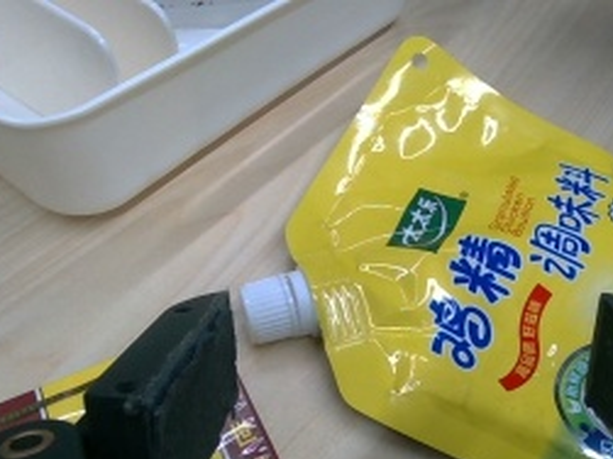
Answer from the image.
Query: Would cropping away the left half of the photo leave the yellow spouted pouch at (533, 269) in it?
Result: yes
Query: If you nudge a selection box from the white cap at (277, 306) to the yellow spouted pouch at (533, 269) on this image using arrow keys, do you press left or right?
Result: right
